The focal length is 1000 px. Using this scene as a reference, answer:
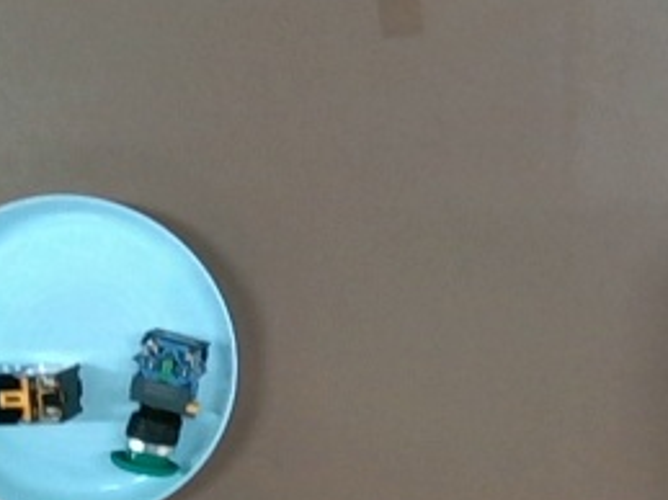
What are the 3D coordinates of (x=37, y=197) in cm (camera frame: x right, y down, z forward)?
(-16.5, -2.8, 58.8)

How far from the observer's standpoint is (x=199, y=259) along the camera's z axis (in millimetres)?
581

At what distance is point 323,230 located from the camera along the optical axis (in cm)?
57.5

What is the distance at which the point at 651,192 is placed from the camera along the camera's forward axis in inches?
21.97

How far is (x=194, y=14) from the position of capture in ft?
1.889

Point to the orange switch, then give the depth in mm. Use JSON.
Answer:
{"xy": [11, 395], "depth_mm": 561}

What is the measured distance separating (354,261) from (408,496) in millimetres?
141

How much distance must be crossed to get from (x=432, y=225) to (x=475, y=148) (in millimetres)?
50

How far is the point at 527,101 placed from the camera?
562mm

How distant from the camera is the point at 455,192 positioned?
0.567 meters

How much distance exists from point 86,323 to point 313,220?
142mm

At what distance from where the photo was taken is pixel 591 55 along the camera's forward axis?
55.8 centimetres

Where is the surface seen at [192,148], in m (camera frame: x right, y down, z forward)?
(-0.077, -0.056, 0.579)

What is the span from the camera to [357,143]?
571mm

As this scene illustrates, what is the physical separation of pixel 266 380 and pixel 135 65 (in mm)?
190
